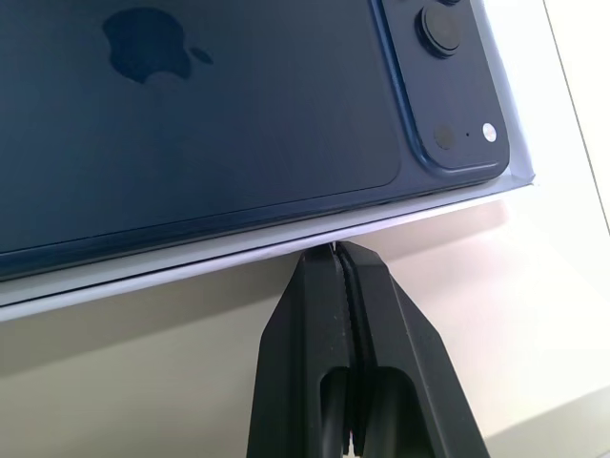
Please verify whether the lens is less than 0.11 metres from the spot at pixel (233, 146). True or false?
True.
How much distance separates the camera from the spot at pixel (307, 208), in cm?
It's roughly 8.4 centimetres from the lens.
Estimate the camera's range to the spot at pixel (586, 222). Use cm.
Close to 15.8 centimetres.
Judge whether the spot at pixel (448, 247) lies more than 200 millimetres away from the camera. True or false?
False.
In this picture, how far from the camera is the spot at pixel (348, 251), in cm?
The spot at pixel (348, 251) sits about 8.4 centimetres away.
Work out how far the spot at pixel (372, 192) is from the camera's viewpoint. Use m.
The camera is 0.093 metres from the spot at pixel (372, 192).
